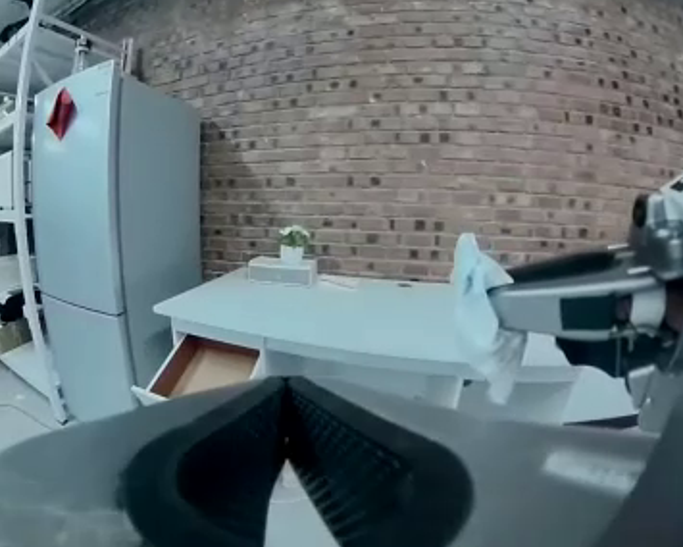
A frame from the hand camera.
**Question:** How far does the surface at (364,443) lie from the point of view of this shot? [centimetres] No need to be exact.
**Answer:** 7 cm

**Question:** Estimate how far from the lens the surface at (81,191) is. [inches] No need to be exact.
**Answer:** 26 in

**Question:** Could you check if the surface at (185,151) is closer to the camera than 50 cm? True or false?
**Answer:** false

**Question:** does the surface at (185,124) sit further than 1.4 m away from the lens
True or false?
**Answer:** false

